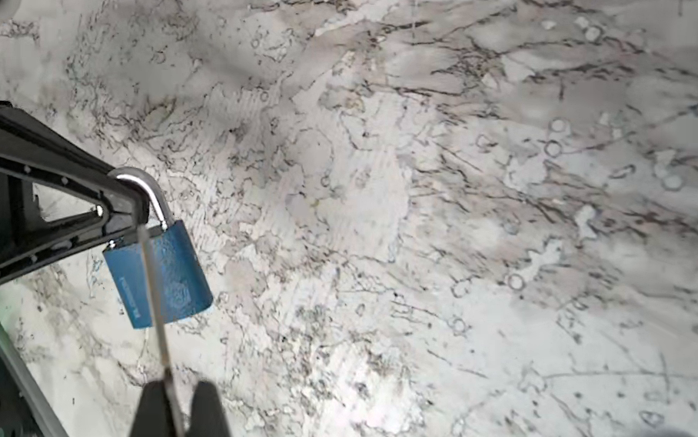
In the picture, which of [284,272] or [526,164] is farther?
[284,272]

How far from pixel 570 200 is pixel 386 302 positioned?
7.9 cm

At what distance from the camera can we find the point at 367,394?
0.813ft

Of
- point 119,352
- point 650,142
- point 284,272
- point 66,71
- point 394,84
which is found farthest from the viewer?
point 66,71

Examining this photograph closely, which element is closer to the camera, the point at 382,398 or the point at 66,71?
the point at 382,398

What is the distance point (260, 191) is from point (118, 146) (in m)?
0.132

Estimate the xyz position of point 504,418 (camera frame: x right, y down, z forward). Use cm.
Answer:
(5.0, 6.3, 22.4)

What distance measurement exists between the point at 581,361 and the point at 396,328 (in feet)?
0.205

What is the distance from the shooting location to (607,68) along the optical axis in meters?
0.208

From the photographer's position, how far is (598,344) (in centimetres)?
21.2

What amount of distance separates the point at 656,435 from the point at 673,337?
0.028 metres

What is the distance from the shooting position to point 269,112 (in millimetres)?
275

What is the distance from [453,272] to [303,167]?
81mm

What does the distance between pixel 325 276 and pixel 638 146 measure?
126mm

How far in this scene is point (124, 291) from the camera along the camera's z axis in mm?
206

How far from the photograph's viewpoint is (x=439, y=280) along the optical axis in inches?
9.21

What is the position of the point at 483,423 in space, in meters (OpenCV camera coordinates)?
(0.043, 0.067, 0.227)

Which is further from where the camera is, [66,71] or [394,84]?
[66,71]

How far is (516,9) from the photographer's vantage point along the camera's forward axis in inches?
8.68

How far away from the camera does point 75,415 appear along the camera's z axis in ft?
1.132

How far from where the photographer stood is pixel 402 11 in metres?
0.241

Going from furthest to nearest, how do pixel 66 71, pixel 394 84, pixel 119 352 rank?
pixel 66 71 → pixel 119 352 → pixel 394 84

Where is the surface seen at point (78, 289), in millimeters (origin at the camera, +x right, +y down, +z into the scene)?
(-194, 52, 351)
